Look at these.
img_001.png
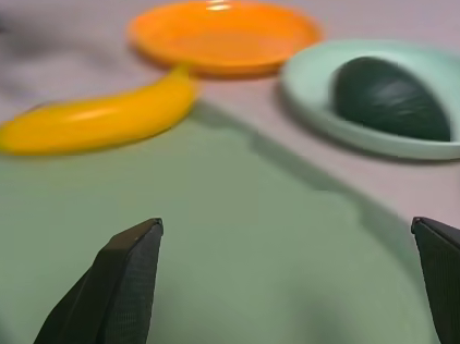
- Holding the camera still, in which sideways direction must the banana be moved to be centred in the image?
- right
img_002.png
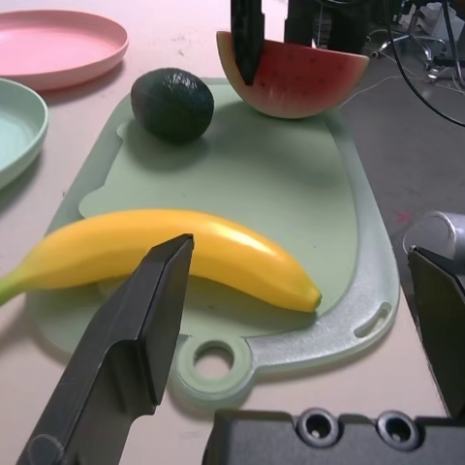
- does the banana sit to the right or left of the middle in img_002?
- left
